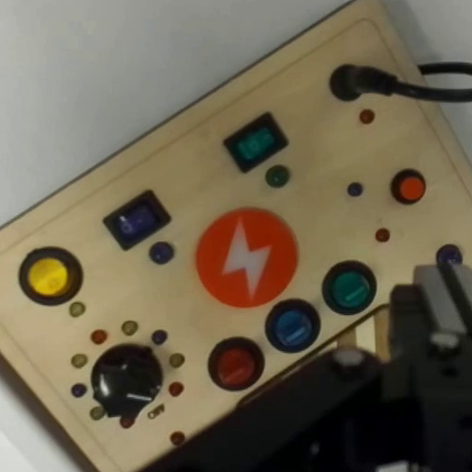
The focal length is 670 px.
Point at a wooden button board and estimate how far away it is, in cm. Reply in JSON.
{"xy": [200, 232], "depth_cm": 25.8}
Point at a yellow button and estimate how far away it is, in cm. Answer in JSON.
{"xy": [49, 278], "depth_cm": 25.1}
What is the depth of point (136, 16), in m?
0.266
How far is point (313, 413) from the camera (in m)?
0.105
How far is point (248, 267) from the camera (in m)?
0.262
